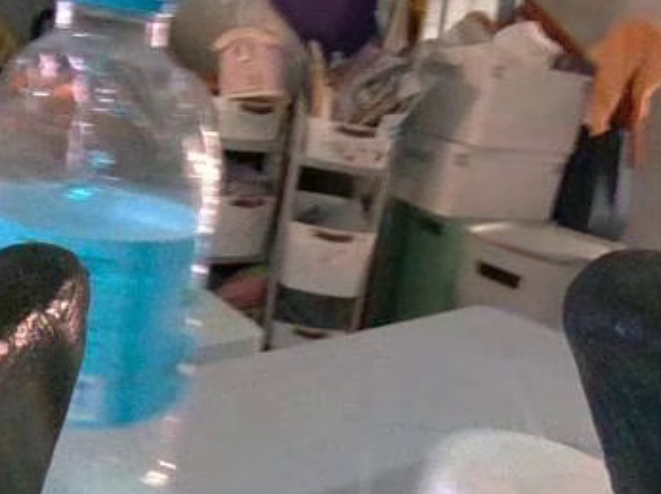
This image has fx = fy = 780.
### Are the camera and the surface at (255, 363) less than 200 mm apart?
no

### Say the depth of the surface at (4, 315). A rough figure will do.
74 mm

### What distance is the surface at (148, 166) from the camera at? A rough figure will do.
178 mm

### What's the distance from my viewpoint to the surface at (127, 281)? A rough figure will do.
177 mm

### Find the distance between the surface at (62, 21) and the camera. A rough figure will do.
181 mm

